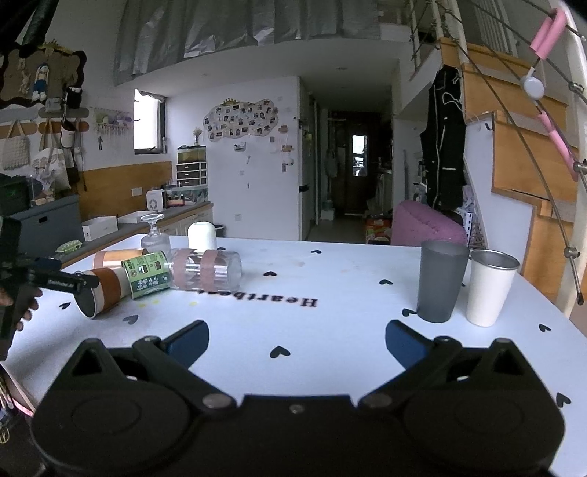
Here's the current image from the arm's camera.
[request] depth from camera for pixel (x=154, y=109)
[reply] I'd estimate 264 centimetres.
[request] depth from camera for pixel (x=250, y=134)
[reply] Depth: 277 centimetres.
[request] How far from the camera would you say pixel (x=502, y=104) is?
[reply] About 52 centimetres from the camera.
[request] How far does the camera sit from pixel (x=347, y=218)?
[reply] Its depth is about 437 centimetres.
